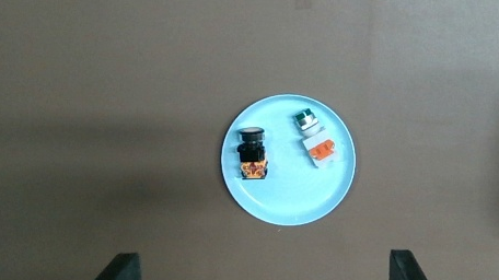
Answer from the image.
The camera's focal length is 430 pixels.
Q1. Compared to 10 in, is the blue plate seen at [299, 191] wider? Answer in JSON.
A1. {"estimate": false}

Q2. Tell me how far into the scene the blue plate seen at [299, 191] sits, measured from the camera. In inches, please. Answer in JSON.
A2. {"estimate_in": 23.4}

